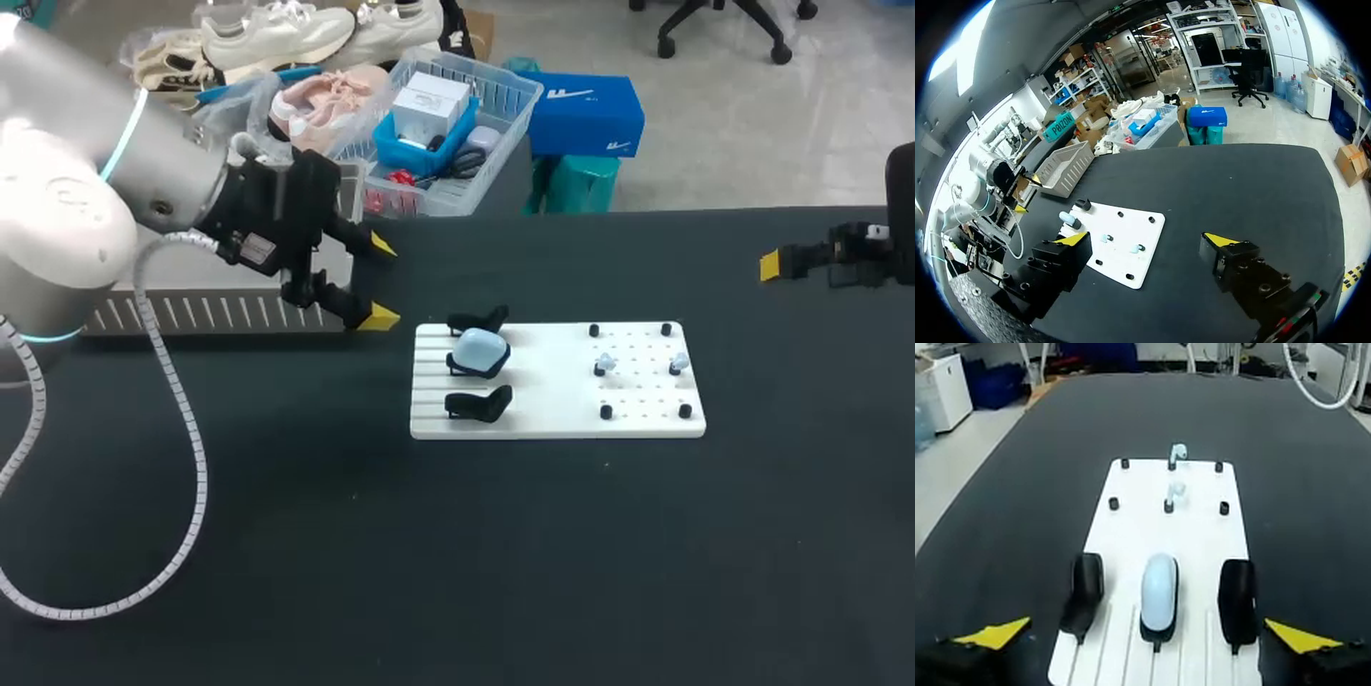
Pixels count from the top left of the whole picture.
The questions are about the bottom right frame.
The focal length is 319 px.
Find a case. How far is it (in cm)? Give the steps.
Location: (1159, 594)
Edges: (1140, 600), (1176, 603)
Size in pixels = sqrt((1176 - 1140)**2 + (603 - 600)**2) = 36 px
Physical size ~ 2.5 cm
Depth = focal length * physical size / size in pixels = 319 * 2.5 / 36 = 22.2 cm
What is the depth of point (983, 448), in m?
2.110
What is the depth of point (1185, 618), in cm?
24.7
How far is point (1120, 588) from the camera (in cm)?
27.1
